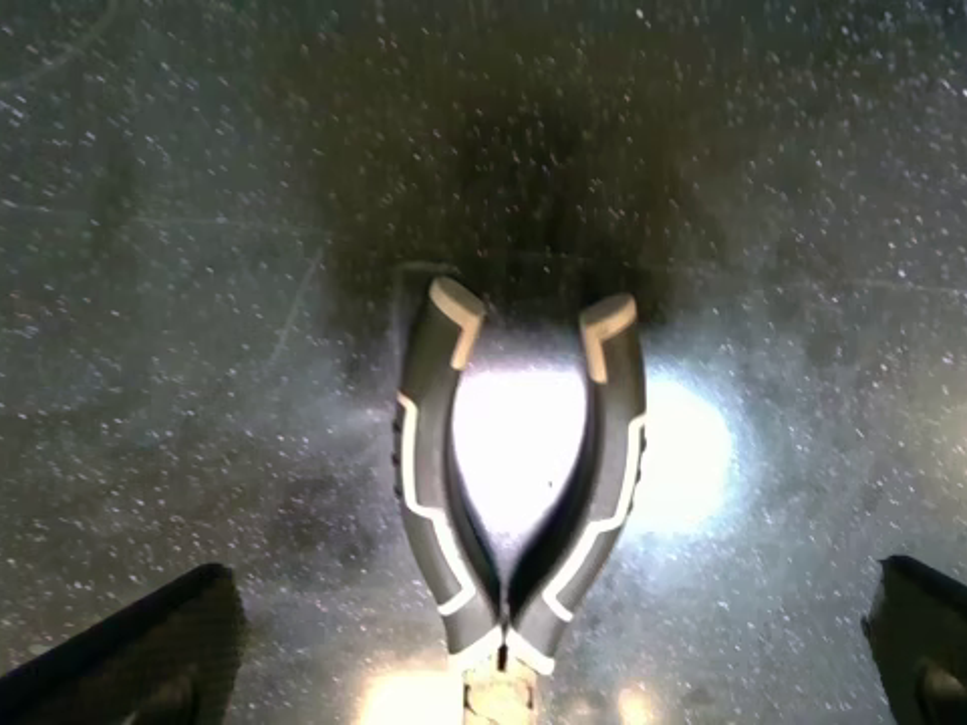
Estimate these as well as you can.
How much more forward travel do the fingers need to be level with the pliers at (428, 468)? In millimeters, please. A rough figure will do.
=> 48
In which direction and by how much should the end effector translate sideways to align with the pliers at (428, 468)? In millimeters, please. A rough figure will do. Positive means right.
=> -28
